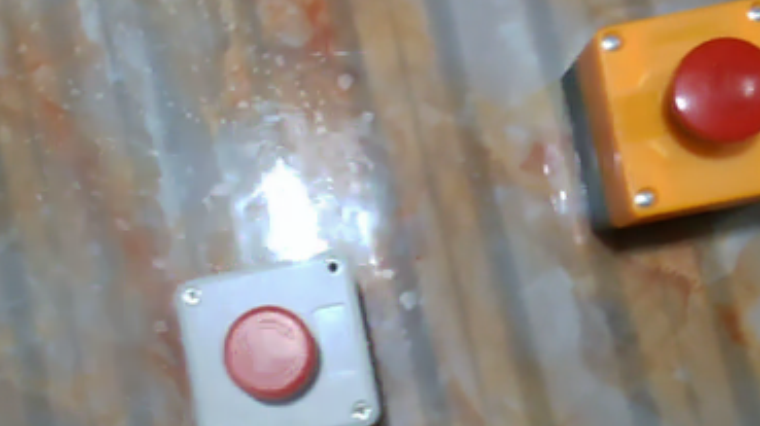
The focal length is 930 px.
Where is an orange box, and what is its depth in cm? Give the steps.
Location: (688, 126)
Edge pixels: (667, 14), (706, 208)
Size in the image = √((706 - 667)² + (208 - 14)²) = 198 px
Real size ≈ 7.9 cm
Depth = focal length · real size / size in the image = 930 · 7.9 / 198 = 37.1 cm
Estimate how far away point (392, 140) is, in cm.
44.2
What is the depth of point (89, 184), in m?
0.450
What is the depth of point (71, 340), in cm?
44.3
